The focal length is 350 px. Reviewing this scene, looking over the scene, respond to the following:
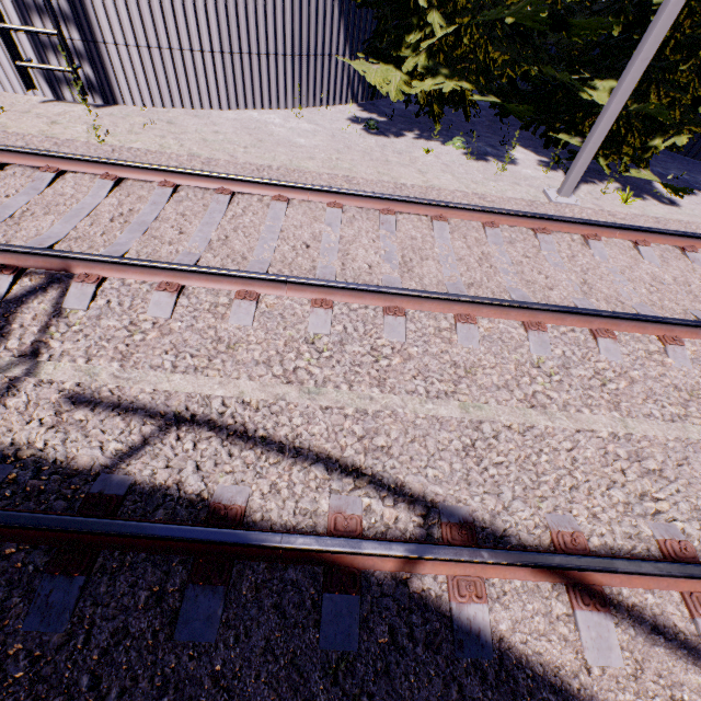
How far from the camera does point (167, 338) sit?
328cm

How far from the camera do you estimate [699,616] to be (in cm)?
218

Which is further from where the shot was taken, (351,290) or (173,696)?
(351,290)

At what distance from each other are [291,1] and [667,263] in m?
8.17

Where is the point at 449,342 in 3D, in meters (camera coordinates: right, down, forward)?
(1.02, -0.08, 3.62)

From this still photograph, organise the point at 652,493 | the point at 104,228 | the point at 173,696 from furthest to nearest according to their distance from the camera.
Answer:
the point at 104,228, the point at 652,493, the point at 173,696

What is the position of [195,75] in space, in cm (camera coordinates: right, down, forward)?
(-312, -554, 705)

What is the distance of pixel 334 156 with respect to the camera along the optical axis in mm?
6680

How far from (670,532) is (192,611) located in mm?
3234

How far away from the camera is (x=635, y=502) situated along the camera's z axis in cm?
269

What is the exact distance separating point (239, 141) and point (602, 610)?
315 inches

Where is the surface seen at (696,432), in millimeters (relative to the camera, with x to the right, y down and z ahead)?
(3328, 786, 3375)

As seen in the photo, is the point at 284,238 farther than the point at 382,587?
Yes

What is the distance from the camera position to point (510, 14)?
5.66 metres

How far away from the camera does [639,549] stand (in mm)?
2436

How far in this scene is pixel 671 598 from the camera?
2.27 m

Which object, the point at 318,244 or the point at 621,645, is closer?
the point at 621,645

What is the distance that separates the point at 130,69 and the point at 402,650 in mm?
9679

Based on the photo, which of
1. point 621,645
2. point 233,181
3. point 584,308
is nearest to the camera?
point 621,645

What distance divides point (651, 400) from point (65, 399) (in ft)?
17.4

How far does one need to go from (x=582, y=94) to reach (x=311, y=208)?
6010 millimetres

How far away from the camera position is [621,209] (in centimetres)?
654

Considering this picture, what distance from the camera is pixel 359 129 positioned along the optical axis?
7762mm
